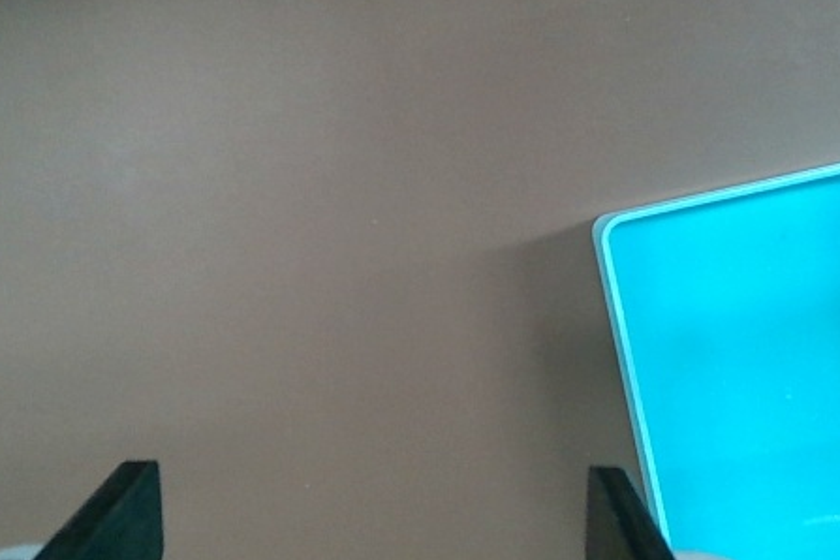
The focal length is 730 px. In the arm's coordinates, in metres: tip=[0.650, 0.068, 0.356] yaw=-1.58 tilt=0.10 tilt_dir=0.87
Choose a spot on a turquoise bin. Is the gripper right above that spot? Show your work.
Turquoise bin: at (820, 326)
Going straight down, the gripper lands at: (449, 274)
Gap right in the picture ≈ 0.261 m
Gap up in the picture ≈ -0.038 m
Picture right, in the arm's axes = (cos(yaw), sin(yaw)) = (cos(-1.58), sin(-1.58)) = (-0.009, -1.000)
Picture up, in the arm's axes = (-sin(yaw), cos(yaw)) = (1.000, -0.009)
Move = gap right · picture right + gap up · picture up = 0.261 · (-0.009, -1.000) + (-0.038) · (1.000, -0.009) = (-0.040, -0.261) m
Target = tip + move = (0.650, 0.068) + (-0.040, -0.261) = (0.610, -0.193) m
Distance to move = √((-0.040)² + (-0.261)²) = 0.264 m
Lined up (within 0.02 m)? 0.264 ≥ 0.02, so no
